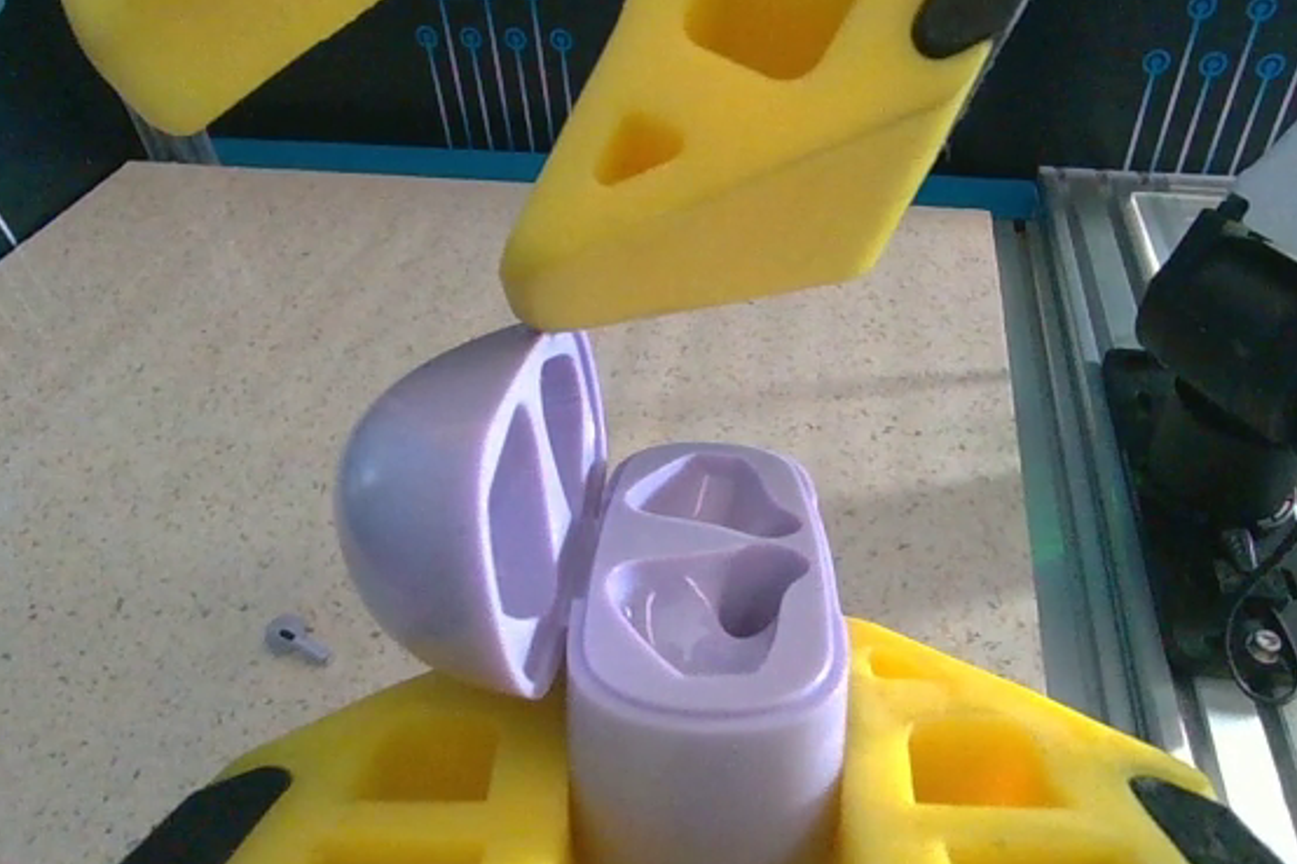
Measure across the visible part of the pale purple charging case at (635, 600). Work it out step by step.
Actual size: about 4.5 cm
Opposite edges: (438, 356), (830, 842)
Size in pixels = sqrt((830 - 438)^2 + (842 - 356)^2) = 624 px
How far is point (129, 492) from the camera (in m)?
0.478
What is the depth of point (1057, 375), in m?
0.525
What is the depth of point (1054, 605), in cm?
40.9
